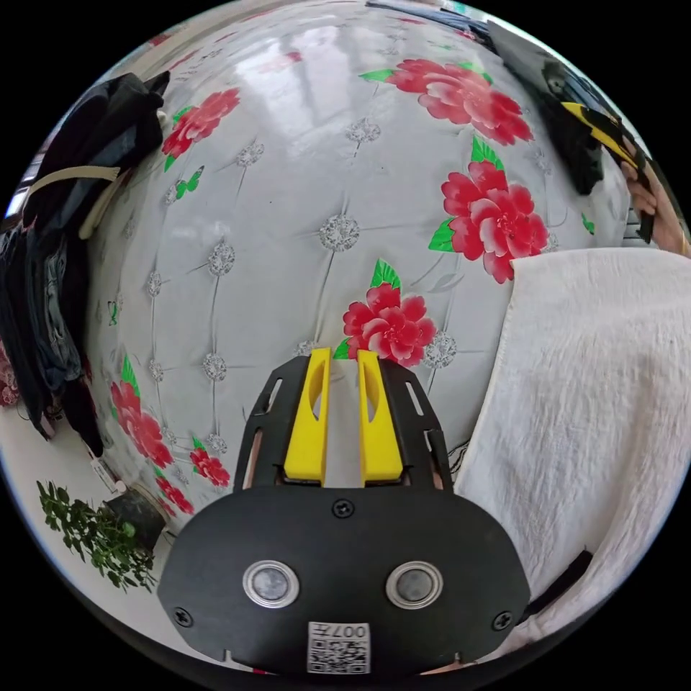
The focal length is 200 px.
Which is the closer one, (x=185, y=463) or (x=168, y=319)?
(x=168, y=319)

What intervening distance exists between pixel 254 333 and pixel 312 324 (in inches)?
2.40

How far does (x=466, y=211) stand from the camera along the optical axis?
0.473 ft

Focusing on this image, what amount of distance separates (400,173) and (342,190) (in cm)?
5.8

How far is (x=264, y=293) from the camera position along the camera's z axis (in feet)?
0.579

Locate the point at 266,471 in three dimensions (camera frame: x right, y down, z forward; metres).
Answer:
(-0.028, 0.041, 0.059)

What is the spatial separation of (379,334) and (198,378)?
0.716ft

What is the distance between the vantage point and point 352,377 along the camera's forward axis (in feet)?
0.618

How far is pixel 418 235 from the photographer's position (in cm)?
15.6

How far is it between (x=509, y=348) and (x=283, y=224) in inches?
9.68

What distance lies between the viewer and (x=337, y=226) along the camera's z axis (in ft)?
0.520

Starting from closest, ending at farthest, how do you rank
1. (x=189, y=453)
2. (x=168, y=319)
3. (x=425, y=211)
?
1. (x=425, y=211)
2. (x=168, y=319)
3. (x=189, y=453)

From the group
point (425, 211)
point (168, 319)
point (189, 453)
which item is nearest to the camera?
point (425, 211)

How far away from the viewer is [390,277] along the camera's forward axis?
166mm

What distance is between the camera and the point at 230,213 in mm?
159

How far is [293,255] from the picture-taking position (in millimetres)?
167

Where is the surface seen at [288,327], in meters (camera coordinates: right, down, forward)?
(-0.054, -0.022, 0.183)

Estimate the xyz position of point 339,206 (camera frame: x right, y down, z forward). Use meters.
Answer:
(-0.007, -0.129, 0.153)

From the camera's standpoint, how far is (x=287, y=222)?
15.9cm

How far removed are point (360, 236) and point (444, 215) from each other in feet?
0.268

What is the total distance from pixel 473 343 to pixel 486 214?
12.9 cm

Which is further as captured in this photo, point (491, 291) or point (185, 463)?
point (185, 463)
